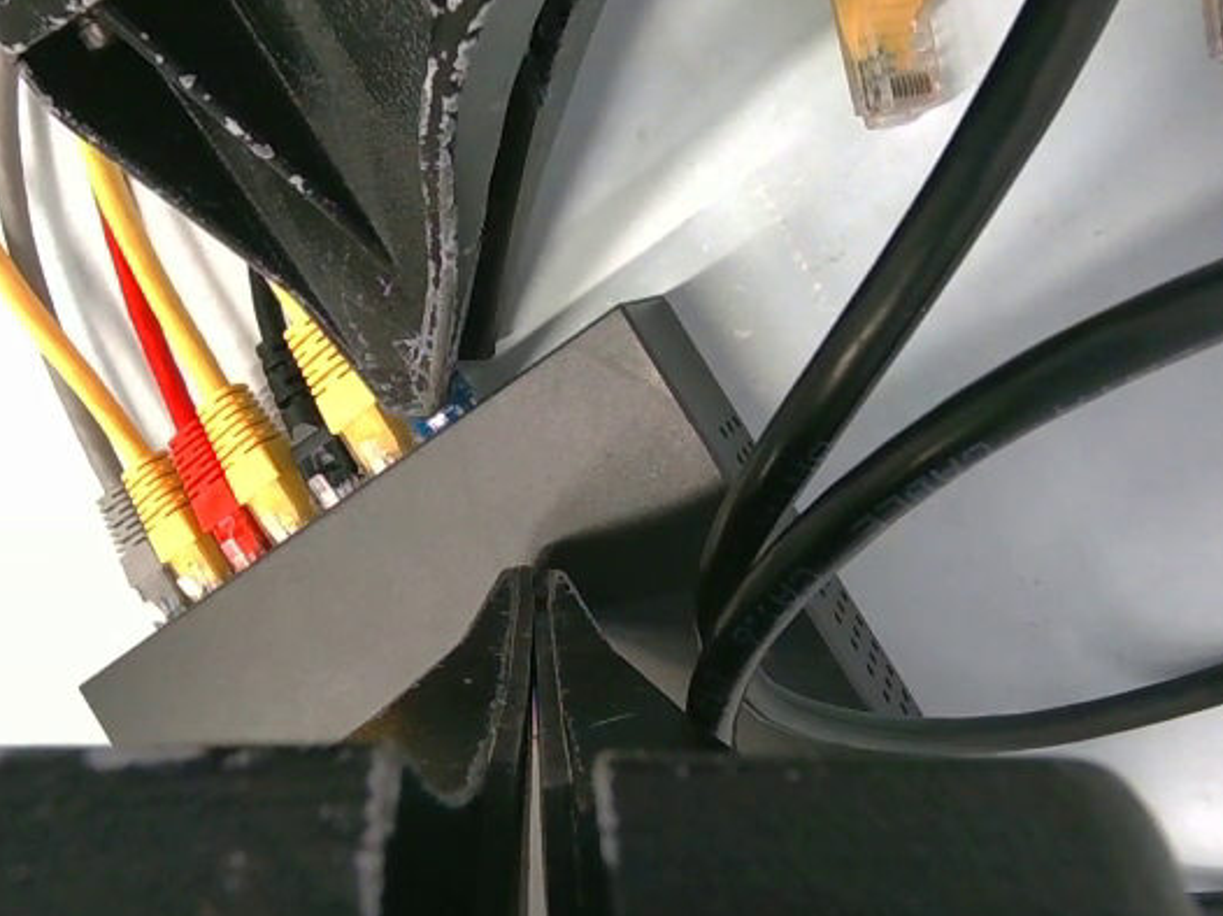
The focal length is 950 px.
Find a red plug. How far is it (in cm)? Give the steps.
Location: (224, 519)
Edge pixels: (177, 432), (250, 562)
Span in pixels = sqrt((250 - 177)^2 + (562 - 432)^2) = 149 px
Real span: about 3.3 cm
Distance from the camera = focal length * real span / span in pixels = 950 * 3.3 / 149 = 21.0 cm
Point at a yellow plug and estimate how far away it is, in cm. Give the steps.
Location: (173, 531)
Edge pixels: (139, 462), (208, 589)
Span in pixels = sqrt((208 - 139)^2 + (589 - 462)^2) = 145 px
Real span: about 3.2 cm
Distance from the camera = focal length * real span / span in pixels = 950 * 3.2 / 145 = 21.0 cm
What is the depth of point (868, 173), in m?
0.15
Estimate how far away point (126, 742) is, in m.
0.22
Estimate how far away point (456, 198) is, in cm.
12.3
